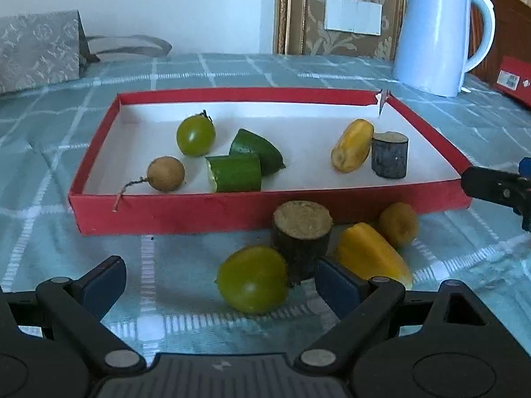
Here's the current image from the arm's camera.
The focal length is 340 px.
The green fruit at (252, 281) is the destination. Which way should the grey patterned bag at (27, 51) be pushed: left or right?

Right

Which is it for the tray at (304, 121) to reach the green fruit at (252, 281): farther from the camera, or closer to it?

Closer

Is the green fruit at (252, 281) more than 2cm wide from edge to edge? True or false?

True

Getting the tray at (304, 121) to the grey patterned bag at (27, 51) means moving it which way on screen, right or left?

Left

To bring the tray at (304, 121) over to the green fruit at (252, 281), does the robot need to move it down or up in the image?

Down

Relative to the grey patterned bag at (27, 51), is the green fruit at (252, 281) farther from or closer to the camera?

Closer

As the frame is displayed, does the green fruit at (252, 281) sit down or up from the grey patterned bag at (27, 51)?

Down

